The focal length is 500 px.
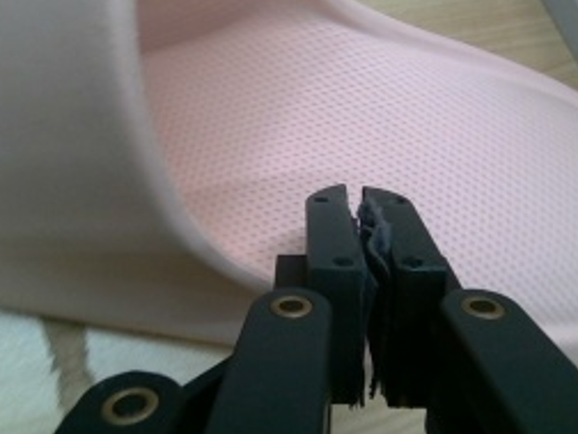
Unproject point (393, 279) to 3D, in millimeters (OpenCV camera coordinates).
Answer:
(17, 10, 81)

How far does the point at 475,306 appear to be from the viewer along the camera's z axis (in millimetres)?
74

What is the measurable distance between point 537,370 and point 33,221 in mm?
91

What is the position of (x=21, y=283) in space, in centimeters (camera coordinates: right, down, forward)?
(-6.0, 1.5, 11.3)

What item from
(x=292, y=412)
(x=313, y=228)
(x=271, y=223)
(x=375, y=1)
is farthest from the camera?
(x=375, y=1)

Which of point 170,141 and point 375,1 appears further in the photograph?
point 375,1

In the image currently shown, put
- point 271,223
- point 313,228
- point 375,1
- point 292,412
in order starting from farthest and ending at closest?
point 375,1 > point 271,223 > point 313,228 > point 292,412

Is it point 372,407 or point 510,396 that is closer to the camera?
point 510,396

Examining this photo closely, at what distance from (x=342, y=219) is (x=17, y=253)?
6.9 cm

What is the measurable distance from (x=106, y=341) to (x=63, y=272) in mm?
23

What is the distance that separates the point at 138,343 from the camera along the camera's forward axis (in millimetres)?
124

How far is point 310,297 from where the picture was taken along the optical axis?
2.97 inches

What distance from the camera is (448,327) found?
0.230ft

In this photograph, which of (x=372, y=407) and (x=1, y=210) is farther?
(x=372, y=407)

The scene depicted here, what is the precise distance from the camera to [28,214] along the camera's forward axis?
0.321 feet

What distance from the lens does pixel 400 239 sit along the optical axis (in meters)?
0.09

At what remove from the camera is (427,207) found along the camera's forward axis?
0.13 meters

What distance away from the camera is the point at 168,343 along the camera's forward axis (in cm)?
11.6

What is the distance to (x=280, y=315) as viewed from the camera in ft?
0.23

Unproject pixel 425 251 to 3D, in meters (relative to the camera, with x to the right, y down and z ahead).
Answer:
(0.023, 0.006, 0.084)

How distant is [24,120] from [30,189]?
14 millimetres
